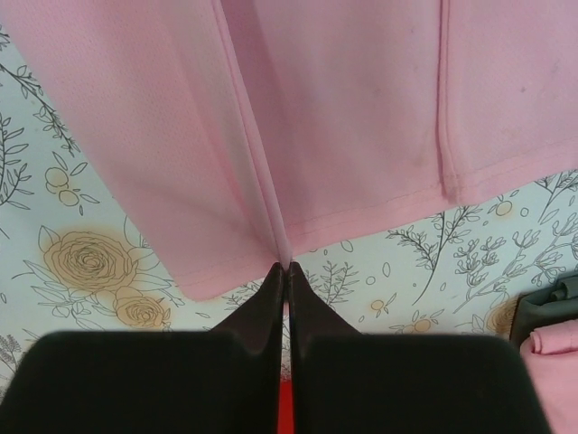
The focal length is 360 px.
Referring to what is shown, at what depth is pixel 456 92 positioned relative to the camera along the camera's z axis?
5.87 inches

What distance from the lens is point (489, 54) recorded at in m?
0.143

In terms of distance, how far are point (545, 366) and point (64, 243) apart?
0.278 metres

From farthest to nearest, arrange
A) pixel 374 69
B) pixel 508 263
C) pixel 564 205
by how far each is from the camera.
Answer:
pixel 508 263
pixel 564 205
pixel 374 69

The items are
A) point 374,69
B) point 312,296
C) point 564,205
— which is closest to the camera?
point 312,296

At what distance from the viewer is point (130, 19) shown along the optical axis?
11.9cm

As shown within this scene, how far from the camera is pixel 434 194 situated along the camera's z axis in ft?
0.575

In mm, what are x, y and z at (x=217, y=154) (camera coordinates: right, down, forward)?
(-30, -28, 148)

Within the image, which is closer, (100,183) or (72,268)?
(100,183)

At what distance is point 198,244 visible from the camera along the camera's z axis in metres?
0.174

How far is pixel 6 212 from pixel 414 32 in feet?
0.619

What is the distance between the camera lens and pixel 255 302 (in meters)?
0.098

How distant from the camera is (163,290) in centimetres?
19.3

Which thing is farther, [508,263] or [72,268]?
[508,263]

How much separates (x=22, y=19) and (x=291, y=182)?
112 millimetres

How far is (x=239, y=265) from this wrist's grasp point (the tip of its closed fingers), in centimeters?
4.2

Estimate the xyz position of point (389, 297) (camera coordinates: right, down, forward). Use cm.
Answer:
(6.1, 4.7, 21.7)

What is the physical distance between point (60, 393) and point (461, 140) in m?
0.170

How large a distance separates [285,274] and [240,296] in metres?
0.084

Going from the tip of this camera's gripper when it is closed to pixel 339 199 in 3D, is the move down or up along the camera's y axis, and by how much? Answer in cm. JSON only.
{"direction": "up", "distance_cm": 3.0}

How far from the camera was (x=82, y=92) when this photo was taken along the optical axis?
13.0 centimetres

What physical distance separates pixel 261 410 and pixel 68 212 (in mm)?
145

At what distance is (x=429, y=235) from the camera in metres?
0.193

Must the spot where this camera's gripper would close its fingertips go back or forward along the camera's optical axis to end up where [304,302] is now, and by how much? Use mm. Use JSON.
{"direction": "back", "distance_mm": 52}

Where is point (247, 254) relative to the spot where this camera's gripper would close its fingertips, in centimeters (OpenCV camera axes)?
(-2.0, -0.2, 3.0)

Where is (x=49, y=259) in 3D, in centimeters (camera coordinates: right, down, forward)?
(-11.9, 1.9, 17.4)

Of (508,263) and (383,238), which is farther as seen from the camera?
(508,263)
